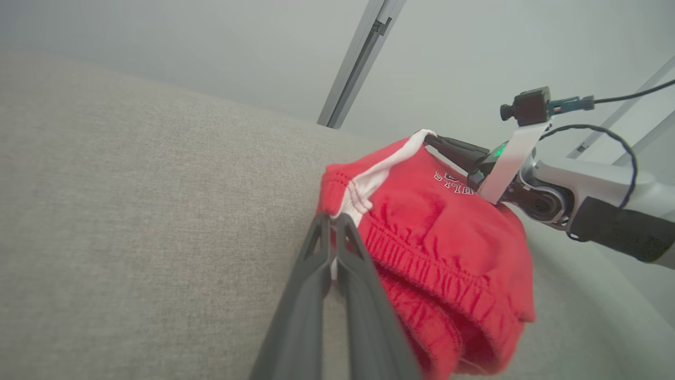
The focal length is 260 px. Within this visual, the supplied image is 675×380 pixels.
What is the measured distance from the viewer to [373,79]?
60.1 cm

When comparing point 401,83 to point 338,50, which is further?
point 401,83

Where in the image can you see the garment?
(447,238)

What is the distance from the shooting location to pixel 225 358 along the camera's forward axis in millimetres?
99

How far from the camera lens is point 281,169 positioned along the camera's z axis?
0.665 feet

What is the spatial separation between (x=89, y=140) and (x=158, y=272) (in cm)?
10.0

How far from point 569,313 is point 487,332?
9.65 inches

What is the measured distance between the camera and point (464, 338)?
0.353 feet

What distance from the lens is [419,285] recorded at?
4.25 inches

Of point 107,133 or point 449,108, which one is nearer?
point 107,133

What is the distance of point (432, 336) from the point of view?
102 mm

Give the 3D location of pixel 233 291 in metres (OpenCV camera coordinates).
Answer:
(-0.048, 0.041, 0.118)

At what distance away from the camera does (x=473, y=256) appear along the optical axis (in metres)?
0.133

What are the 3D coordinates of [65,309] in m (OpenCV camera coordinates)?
(-0.097, 0.038, 0.086)

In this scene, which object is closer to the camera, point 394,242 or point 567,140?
point 394,242

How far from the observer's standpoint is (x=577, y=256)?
1.348 ft

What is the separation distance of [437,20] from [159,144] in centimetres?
61.4

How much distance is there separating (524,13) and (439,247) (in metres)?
0.750
